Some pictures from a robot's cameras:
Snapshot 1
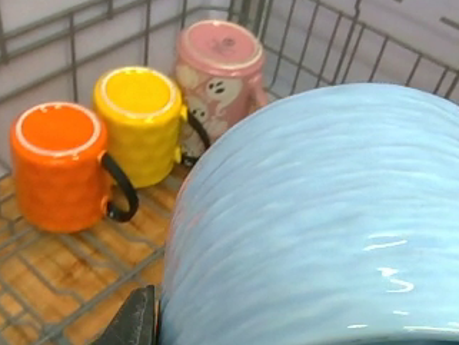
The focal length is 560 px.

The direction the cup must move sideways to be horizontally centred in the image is right.
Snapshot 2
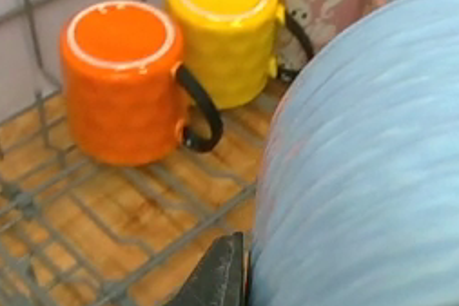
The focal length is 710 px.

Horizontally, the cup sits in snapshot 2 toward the left.
